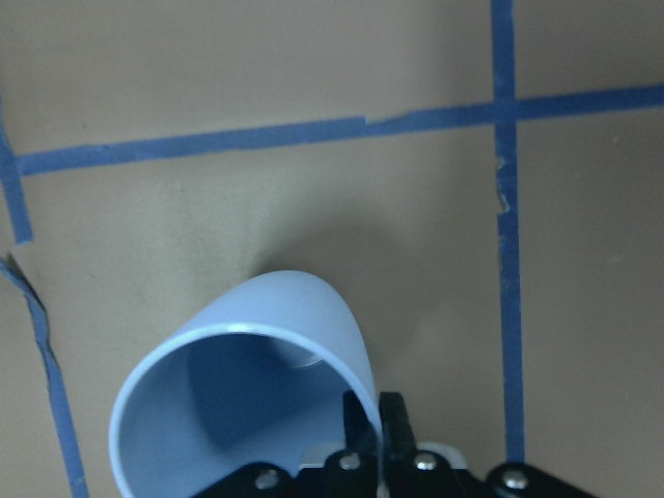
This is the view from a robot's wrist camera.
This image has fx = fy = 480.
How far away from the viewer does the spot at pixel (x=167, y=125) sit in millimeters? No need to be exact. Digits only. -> 228
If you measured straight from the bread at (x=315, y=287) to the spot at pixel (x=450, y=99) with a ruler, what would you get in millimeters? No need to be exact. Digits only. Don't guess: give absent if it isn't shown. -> absent
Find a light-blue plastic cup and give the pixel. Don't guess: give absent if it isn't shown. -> (x=250, y=406)
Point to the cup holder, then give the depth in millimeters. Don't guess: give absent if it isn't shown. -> absent
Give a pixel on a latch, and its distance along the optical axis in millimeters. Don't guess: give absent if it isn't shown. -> absent
